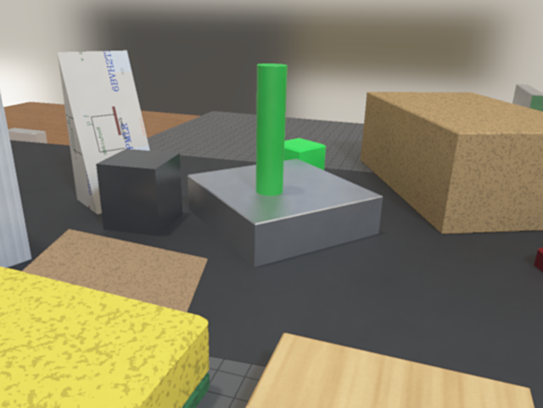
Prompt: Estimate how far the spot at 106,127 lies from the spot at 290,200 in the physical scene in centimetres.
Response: 12.0

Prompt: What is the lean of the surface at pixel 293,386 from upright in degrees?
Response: 90

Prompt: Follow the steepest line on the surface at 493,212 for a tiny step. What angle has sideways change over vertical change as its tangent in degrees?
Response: 0

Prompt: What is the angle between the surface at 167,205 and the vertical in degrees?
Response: 0

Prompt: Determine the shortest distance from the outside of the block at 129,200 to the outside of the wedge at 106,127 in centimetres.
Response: 0.4

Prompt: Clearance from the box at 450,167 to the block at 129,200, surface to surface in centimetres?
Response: 14.0

